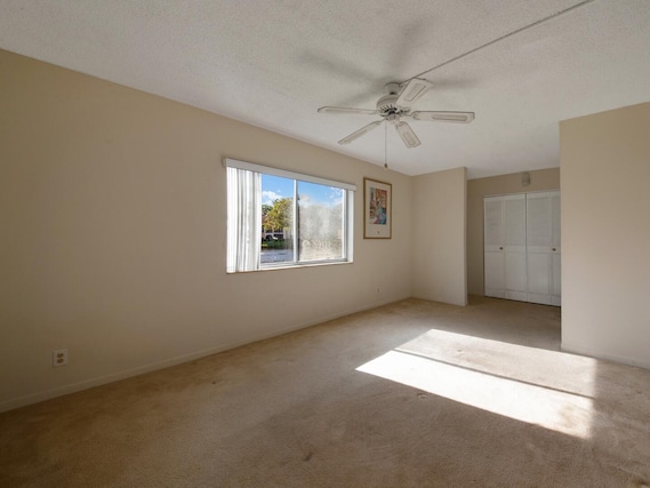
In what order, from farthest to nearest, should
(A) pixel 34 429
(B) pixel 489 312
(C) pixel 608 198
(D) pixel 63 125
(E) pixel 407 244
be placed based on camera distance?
1. (E) pixel 407 244
2. (B) pixel 489 312
3. (C) pixel 608 198
4. (D) pixel 63 125
5. (A) pixel 34 429

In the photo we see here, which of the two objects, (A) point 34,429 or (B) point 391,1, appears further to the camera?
(A) point 34,429

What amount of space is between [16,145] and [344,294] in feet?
11.8

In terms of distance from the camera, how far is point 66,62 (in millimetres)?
2129

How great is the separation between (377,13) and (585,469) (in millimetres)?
2669

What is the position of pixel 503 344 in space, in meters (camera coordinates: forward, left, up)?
(3.03, -2.00, -1.12)

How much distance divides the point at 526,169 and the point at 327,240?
12.7 feet

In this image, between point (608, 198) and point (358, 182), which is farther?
point (358, 182)

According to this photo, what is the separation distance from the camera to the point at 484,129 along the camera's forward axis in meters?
3.16

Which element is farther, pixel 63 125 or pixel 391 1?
pixel 63 125

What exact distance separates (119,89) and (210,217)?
126 cm

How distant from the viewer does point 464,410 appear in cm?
188

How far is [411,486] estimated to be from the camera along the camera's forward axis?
1.32 metres

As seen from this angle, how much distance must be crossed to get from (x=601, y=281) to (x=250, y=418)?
3.40m

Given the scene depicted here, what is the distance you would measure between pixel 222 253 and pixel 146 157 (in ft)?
3.57

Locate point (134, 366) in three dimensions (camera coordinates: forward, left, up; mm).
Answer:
(2485, 1632, -1053)

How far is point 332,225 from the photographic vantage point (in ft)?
14.0

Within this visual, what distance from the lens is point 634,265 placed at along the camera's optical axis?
248 centimetres

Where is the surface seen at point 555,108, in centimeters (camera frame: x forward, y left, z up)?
(259, -223, 131)

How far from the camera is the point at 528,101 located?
247 cm

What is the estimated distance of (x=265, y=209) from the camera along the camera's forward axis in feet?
11.3

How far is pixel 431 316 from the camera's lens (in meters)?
4.18

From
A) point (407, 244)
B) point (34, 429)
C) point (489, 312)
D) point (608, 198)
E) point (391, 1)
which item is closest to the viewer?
point (391, 1)
